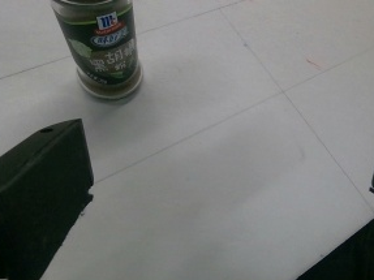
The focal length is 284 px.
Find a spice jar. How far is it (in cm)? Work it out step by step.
Location: (100, 52)
Endpoints: (71, 51), (135, 42)
Size in pixels = sqrt((135 - 71)^2 + (51 - 42)^2) = 65 px
Physical size ≈ 3.4 cm
Distance from the camera = focal length * physical size / size in pixels = 284 * 3.4 / 65 = 14.9 cm
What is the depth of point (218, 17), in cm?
23.2
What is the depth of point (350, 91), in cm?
22.3
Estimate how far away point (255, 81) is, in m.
0.212
